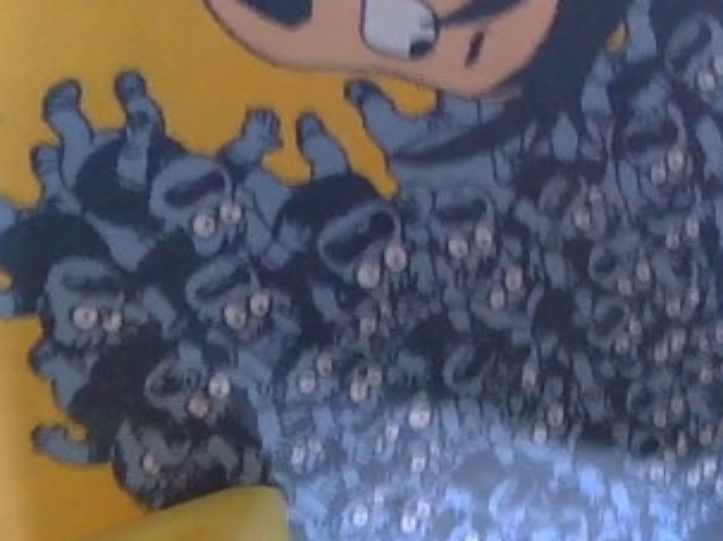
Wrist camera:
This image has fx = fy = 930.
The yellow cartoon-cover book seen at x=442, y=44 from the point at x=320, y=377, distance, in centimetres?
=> The vector from the yellow cartoon-cover book seen at x=442, y=44 to the point at x=320, y=377 has a length of 3.4 cm.
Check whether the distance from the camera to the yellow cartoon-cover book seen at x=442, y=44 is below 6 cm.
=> no
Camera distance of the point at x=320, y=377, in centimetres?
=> The point at x=320, y=377 appears at a camera distance of 9.2 cm.
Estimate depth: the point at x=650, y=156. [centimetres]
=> The scene depth at the point at x=650, y=156 is 9.0 cm.
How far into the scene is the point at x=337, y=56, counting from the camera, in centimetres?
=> From the viewpoint of this photo, the point at x=337, y=56 is 8.5 cm away.
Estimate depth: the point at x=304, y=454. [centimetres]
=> The picture puts the point at x=304, y=454 at a depth of 9.6 cm.
